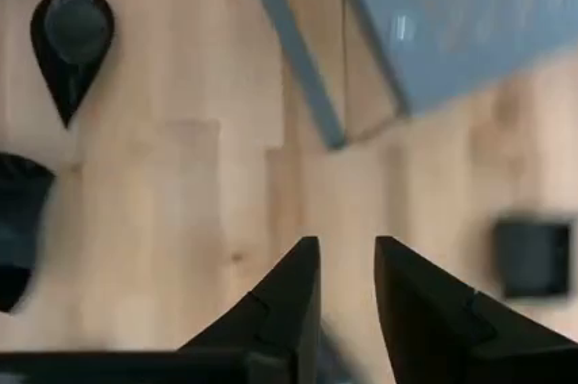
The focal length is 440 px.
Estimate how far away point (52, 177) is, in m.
0.262
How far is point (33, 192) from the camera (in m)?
0.262
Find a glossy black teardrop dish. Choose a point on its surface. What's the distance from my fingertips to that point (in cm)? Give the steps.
Where the fingertips would meet: pixel (357, 263), depth ~ 10.9 cm
Glossy black teardrop dish: pixel (75, 19), depth ~ 28.0 cm
Forward = object depth - fingertip depth = 28.0 - 10.9 = 17.1 cm
Right of the fingertips ~ -16.4 cm
Down from the fingertips ~ -12.7 cm
Straight-line distance = sqrt(forward**2 + right**2 + down**2) = sqrt(17.1**2 + (-16.4)**2 + (-12.7)**2) = 26.9 cm
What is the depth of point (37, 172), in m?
0.263
